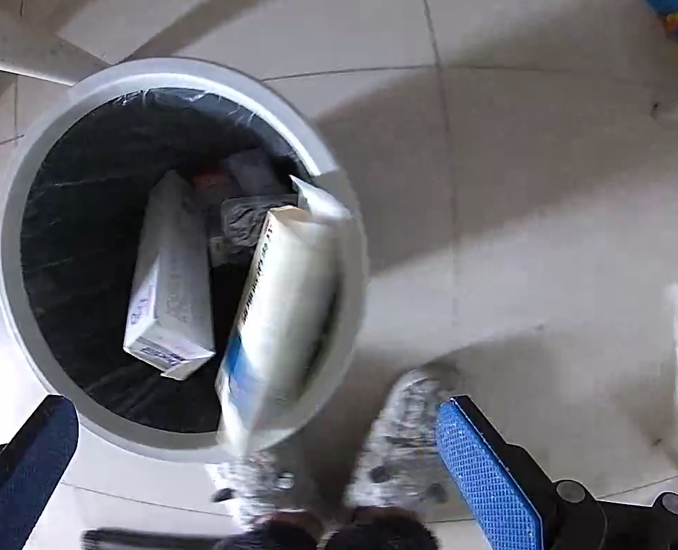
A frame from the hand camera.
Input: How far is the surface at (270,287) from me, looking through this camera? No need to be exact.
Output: 202 mm
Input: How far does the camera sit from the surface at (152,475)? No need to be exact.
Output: 539 mm
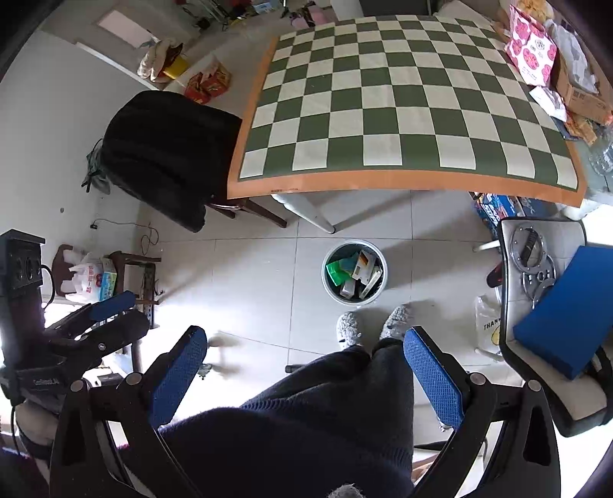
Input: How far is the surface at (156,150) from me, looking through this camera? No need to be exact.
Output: 777 mm
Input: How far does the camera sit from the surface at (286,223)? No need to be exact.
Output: 1274 mm
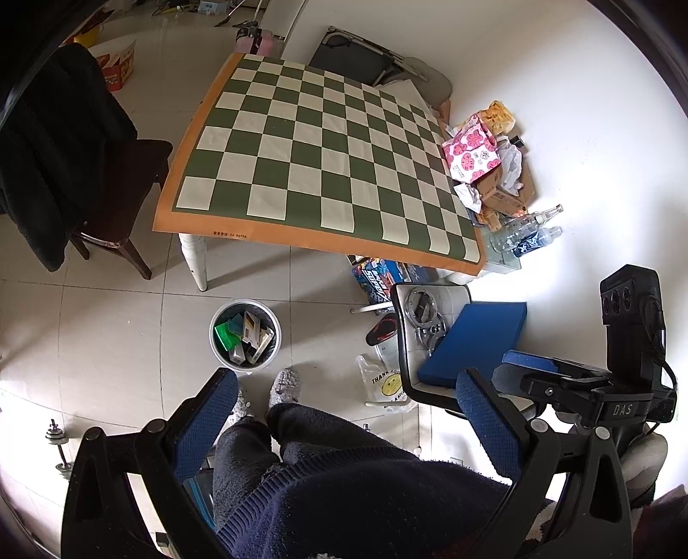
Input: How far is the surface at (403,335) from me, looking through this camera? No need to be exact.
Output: 921 mm
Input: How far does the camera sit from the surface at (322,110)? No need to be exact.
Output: 620 mm
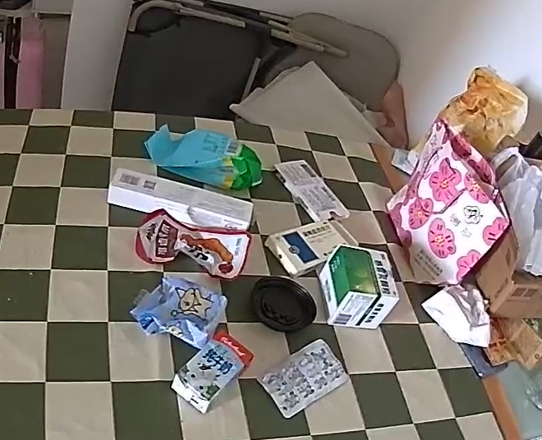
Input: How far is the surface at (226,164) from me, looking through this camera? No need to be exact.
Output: 774 mm
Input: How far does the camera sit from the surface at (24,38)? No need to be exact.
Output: 1425 mm
